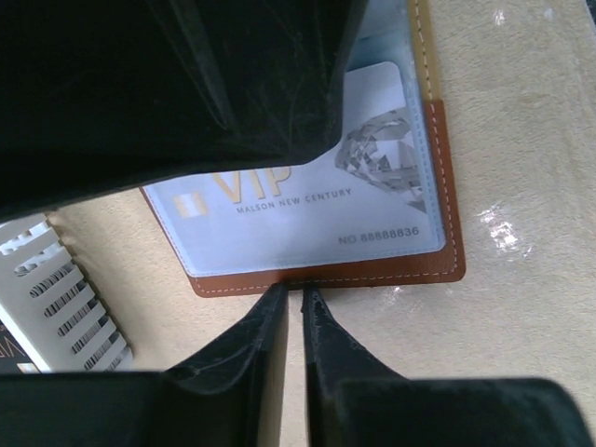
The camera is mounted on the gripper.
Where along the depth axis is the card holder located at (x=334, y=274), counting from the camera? The depth is 13.8 cm.
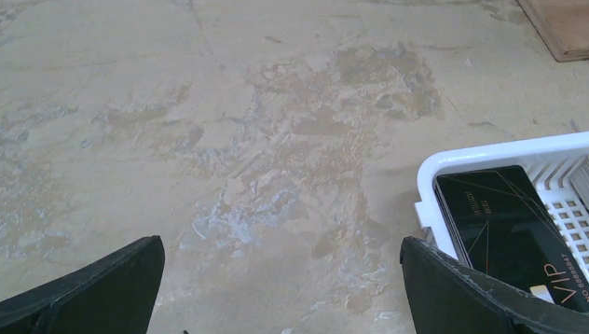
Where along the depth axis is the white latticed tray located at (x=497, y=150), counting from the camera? The depth is 22.7 cm.
